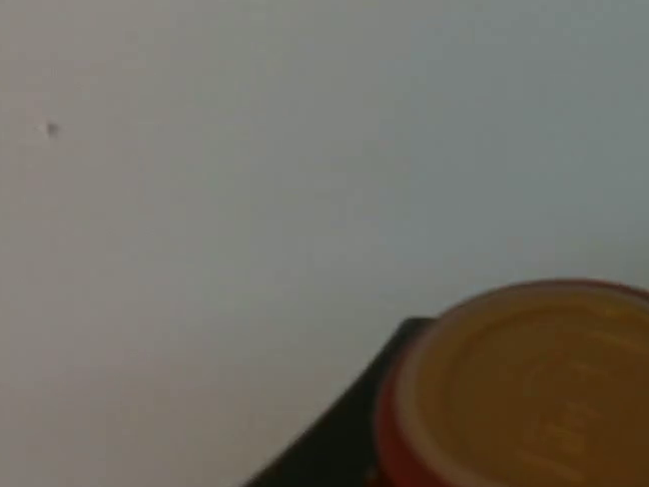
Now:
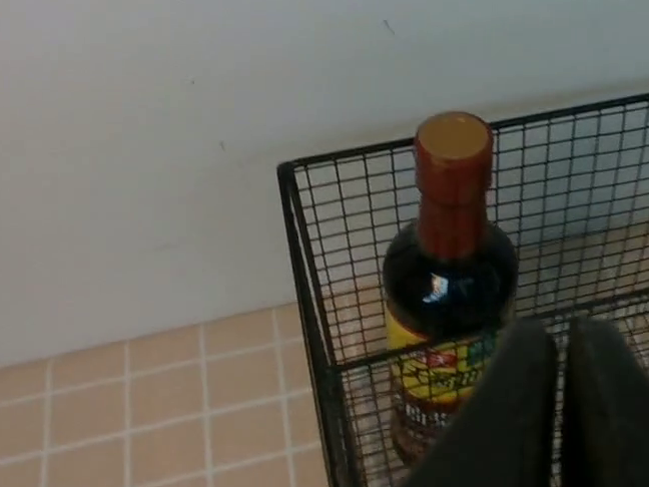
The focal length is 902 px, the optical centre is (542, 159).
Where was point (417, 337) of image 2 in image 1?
out of view
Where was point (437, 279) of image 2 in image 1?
out of view
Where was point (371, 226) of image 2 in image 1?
out of view
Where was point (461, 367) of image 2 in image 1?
out of view
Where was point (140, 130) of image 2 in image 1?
out of view
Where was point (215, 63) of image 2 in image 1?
out of view
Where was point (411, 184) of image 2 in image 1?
out of view
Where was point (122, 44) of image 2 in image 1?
out of view
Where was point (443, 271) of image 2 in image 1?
out of view
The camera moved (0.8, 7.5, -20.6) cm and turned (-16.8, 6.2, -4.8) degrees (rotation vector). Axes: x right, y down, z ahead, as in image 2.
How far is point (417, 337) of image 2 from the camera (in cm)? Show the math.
Same point in image 1: out of view, so can't triangulate
Estimated depth ≈ 40.3 cm
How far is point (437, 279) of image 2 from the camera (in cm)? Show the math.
Same point in image 1: out of view, so can't triangulate
Estimated depth ≈ 38.6 cm
